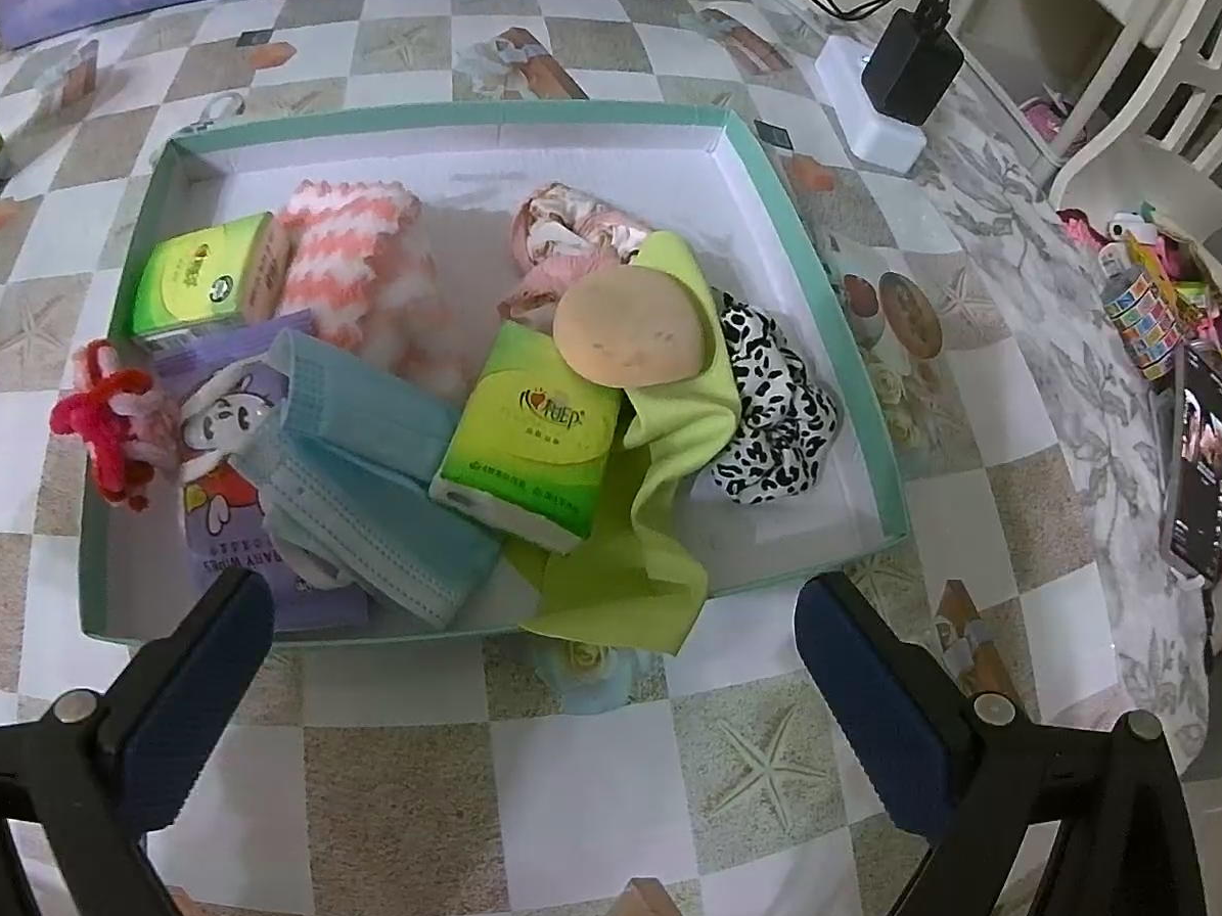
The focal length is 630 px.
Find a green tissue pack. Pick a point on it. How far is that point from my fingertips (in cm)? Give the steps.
Where the fingertips would meet: pixel (533, 561), depth ~ 12.9 cm
Green tissue pack: pixel (526, 459), depth ~ 18.3 cm
Ahead = object depth - fingertip depth = 18.3 - 12.9 = 5.4 cm
Right of the fingertips ~ -0.2 cm
Down from the fingertips ~ -1.6 cm
Distance = sqrt(ahead**2 + right**2 + down**2) = sqrt(5.4**2 + (-0.2)**2 + (-1.6)**2) = 5.6 cm
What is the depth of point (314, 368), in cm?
17.7
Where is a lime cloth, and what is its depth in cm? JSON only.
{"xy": [628, 588], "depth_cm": 19.4}
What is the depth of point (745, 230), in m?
0.296
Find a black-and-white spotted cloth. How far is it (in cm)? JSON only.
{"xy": [786, 417], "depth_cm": 21.9}
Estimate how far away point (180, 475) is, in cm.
17.9
